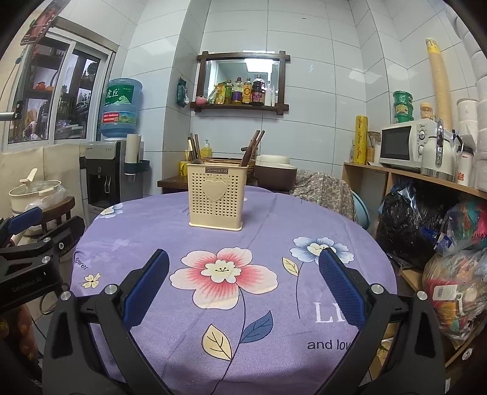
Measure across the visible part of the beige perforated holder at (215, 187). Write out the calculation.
True size ≈ 13.0 cm
Edge pixels: (189, 194), (243, 199)
Size in pixels = √((243 − 189)² + (199 − 194)²) = 54 px
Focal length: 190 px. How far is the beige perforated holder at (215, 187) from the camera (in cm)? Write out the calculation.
Distance = focal length × true size / size in pixels = 190 × 13.0 / 54 = 45.7 cm
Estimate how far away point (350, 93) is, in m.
1.208
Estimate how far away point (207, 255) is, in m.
0.328
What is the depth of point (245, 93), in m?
1.254
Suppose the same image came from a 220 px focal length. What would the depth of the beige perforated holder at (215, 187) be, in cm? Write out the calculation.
Distance = focal length × true size / size in pixels = 220 × 13.0 / 54 = 53.0 cm
